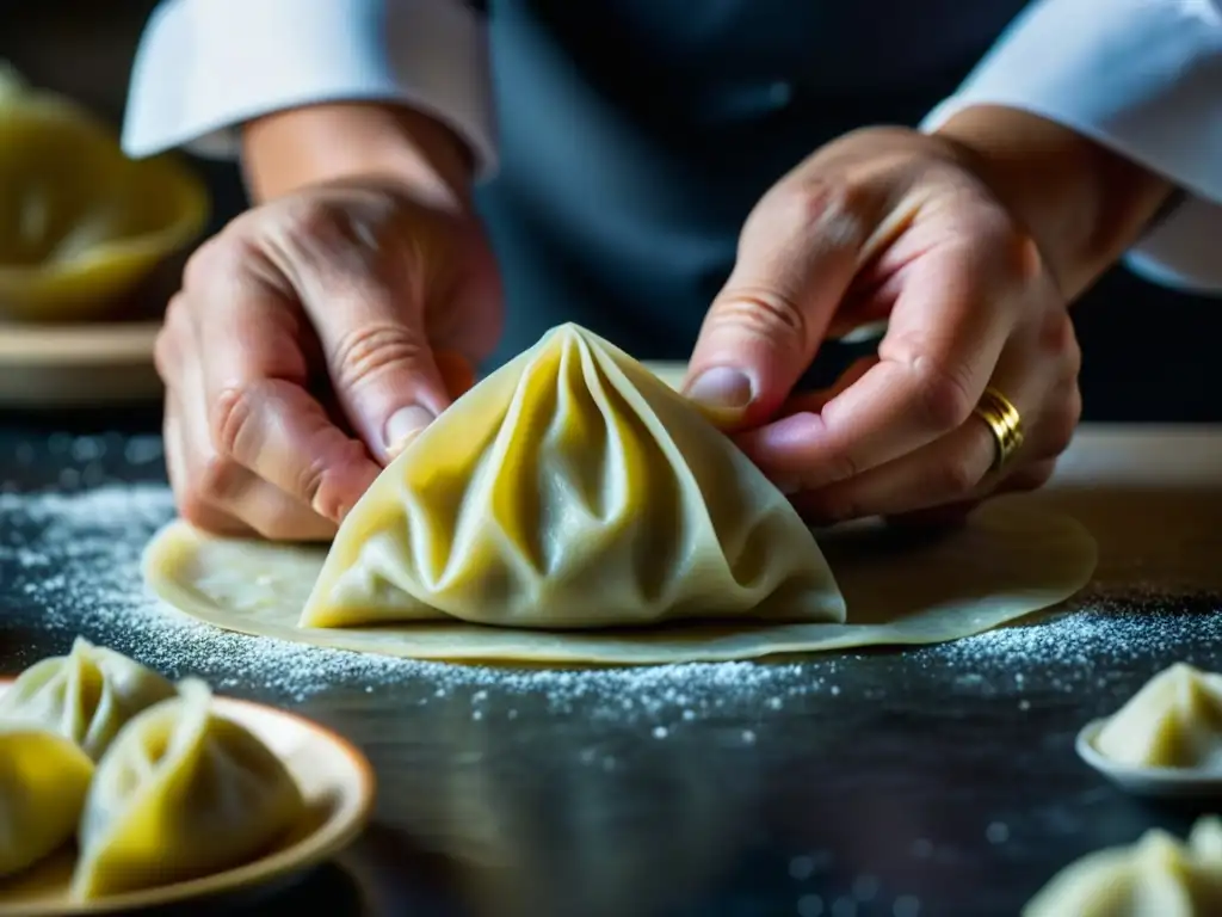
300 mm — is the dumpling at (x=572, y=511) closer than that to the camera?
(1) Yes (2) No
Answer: (2) No
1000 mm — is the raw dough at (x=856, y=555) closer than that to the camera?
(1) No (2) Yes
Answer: (2) Yes
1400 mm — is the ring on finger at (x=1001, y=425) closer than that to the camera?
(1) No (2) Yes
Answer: (2) Yes
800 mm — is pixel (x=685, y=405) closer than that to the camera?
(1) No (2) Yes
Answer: (2) Yes
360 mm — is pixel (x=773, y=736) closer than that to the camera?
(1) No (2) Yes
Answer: (1) No
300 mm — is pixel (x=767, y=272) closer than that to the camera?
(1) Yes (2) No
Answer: (2) No
